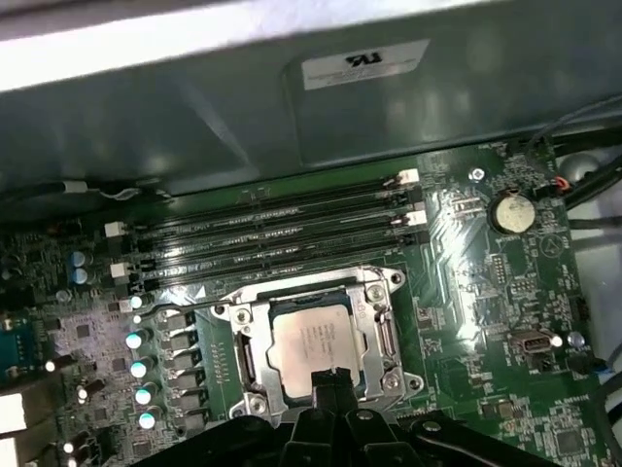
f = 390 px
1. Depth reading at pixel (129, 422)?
203 mm
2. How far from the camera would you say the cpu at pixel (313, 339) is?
195 mm
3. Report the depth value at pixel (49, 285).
205 mm
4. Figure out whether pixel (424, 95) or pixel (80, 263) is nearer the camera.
pixel (424, 95)
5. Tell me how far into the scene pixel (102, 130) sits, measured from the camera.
105 mm
